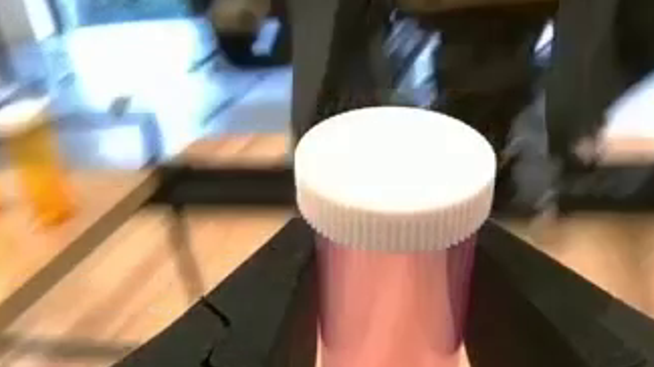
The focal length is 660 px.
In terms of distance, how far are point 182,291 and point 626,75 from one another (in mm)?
445

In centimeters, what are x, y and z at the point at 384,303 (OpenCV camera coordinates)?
(0.8, 1.6, 8.8)

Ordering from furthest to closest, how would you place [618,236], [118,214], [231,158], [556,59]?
[231,158] > [618,236] > [118,214] > [556,59]

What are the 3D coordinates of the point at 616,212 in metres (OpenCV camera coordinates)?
(0.238, 0.023, 0.540)

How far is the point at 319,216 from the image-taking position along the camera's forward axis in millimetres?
84

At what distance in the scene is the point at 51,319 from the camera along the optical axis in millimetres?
531

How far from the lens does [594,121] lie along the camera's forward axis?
0.131 meters

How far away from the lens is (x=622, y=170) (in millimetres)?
561

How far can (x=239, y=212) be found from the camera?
652 mm

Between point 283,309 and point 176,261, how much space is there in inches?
20.86

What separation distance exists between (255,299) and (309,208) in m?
0.015

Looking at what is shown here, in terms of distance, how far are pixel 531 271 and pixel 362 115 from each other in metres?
0.033

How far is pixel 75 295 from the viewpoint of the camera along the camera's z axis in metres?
0.557

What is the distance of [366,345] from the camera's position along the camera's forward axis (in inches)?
3.63

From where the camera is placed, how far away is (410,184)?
3.23 inches

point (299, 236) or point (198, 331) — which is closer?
point (198, 331)

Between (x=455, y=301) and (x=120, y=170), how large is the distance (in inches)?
13.27

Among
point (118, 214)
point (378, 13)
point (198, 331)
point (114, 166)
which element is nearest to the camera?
point (198, 331)

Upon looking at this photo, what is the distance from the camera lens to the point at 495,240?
0.094 m

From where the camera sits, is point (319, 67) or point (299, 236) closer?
point (299, 236)

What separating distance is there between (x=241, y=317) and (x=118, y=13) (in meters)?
4.673

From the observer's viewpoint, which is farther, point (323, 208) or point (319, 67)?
point (319, 67)

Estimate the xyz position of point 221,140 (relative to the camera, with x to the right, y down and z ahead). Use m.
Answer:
(-0.133, -0.055, 0.817)
